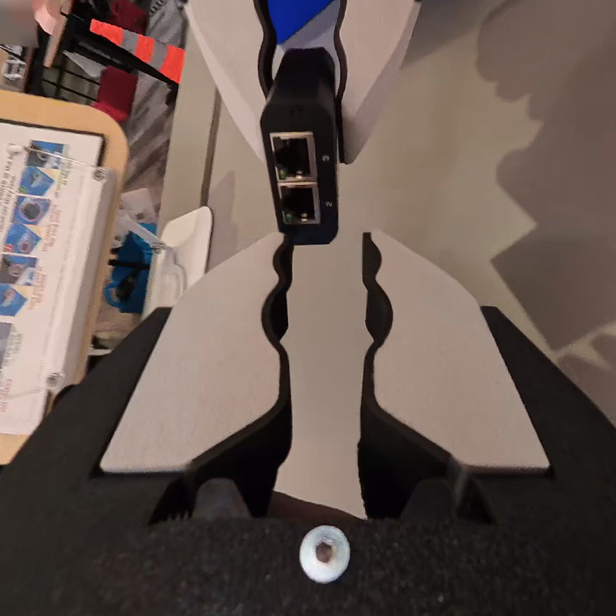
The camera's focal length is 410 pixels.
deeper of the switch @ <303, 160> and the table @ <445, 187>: table
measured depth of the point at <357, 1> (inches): 5
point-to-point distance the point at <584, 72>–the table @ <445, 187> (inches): 3
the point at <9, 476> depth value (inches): 3
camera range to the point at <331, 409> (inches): 12
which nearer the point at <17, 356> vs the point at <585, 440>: point at <585, 440>
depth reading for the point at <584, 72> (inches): 7
